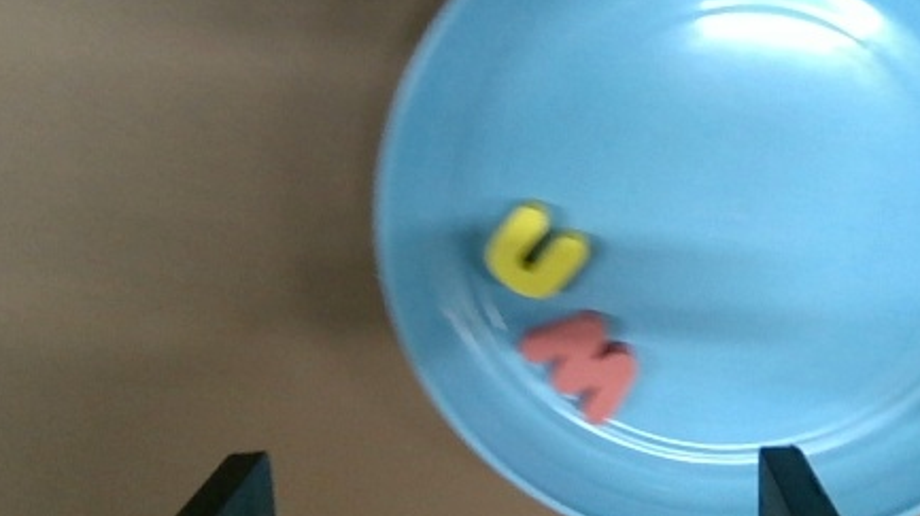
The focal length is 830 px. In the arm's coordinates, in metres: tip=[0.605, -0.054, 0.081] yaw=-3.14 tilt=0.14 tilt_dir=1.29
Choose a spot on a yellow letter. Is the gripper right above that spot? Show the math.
Yellow letter: pixel (536, 249)
Spot straight below the gripper: (541, 304)
Error right in the picture ≈ -0.002 m
Error up in the picture ≈ 0.015 m
Picture right, in the arm's axes = (cos(yaw), sin(yaw)) = (cos(-3.14), sin(-3.14)) = (-1.000, -0.002)
Picture up, in the arm's axes = (-sin(yaw), cos(yaw)) = (0.002, -1.000)
Move = error right × picture right + error up × picture up = -0.002 × (-1.000, -0.002) + 0.015 × (0.002, -1.000) = (0.002, -0.015) m
Goal = tip + move = (0.605, -0.054) + (0.002, -0.015) = (0.607, -0.069) m
Distance to move = √(0.002² + (-0.015)²) = 0.015 m
Lined up (within 0.02 m)? 0.015 < 0.02, so yes
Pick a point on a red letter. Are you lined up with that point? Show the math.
Red letter: pixel (587, 359)
Spot straight below the gripper: (541, 304)
Error right in the picture ≈ 0.013 m
Error up in the picture ≈ -0.019 m
Picture right, in the arm's axes = (cos(yaw), sin(yaw)) = (cos(-3.14), sin(-3.14)) = (-1.000, -0.002)
Picture up, in the arm's axes = (-sin(yaw), cos(yaw)) = (0.002, -1.000)
Move = error right × picture right + error up × picture up = 0.013 × (-1.000, -0.002) + (-0.019) × (0.002, -1.000) = (-0.013, 0.019) m
Goal = tip + move = (0.605, -0.054) + (-0.013, 0.019) = (0.592, -0.035) m
Distance to move = √((-0.013)² + 0.019²) = 0.023 m
Lined up (within 0.02 m)? 0.023 ≥ 0.02, so no
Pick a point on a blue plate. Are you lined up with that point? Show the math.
Blue plate: pixel (908, 179)
Spot straight below the gripper: (541, 304)
Error right in the picture ≈ 0.102 m
Error up in the picture ≈ 0.035 m
Picture right, in the arm's axes = (cos(yaw), sin(yaw)) = (cos(-3.14), sin(-3.14)) = (-1.000, -0.002)
Picture up, in the arm's axes = (-sin(yaw), cos(yaw)) = (0.002, -1.000)
Move = error right × picture right + error up × picture up = 0.102 × (-1.000, -0.002) + 0.035 × (0.002, -1.000) = (-0.102, -0.035) m
Goal = tip + move = (0.605, -0.054) + (-0.102, -0.035) = (0.503, -0.089) m
Distance to move = √((-0.102)² + (-0.035)²) = 0.108 m
Lined up (within 0.02 m)? 0.108 ≥ 0.02, so no
